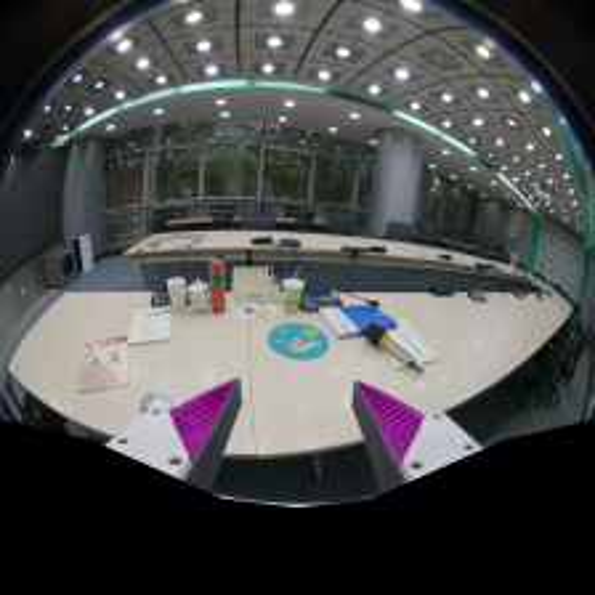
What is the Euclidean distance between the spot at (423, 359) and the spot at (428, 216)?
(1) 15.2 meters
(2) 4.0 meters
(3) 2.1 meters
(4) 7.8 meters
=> 4
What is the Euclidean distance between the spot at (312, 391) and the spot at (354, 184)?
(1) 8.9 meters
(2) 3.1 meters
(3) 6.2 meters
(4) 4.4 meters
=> 3
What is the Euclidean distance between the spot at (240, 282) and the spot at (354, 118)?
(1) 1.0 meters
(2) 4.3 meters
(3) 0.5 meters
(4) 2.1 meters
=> 2
